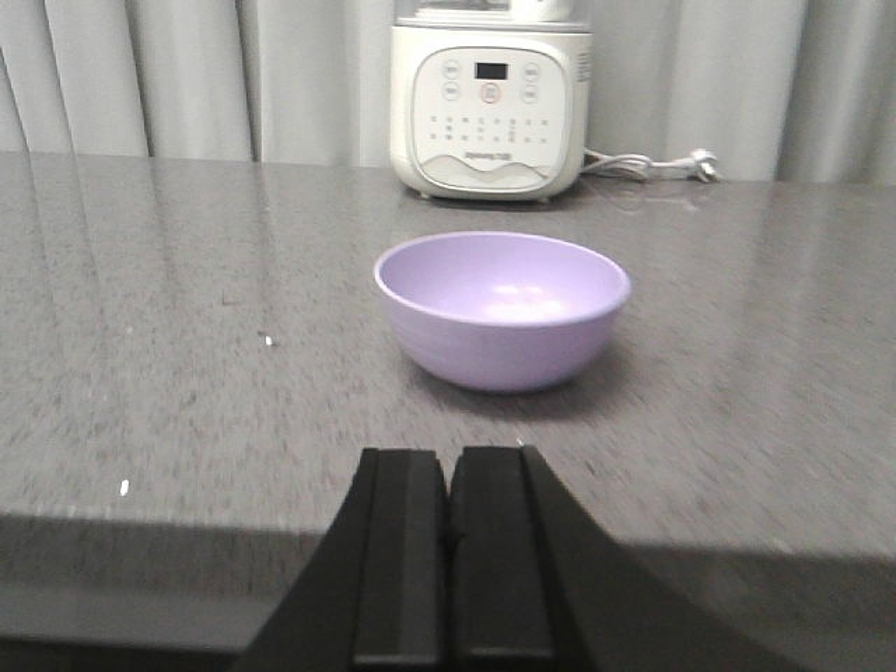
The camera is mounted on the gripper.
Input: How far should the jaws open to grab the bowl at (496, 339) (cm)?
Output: 11 centimeters
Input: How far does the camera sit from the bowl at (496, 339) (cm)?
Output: 32 centimeters
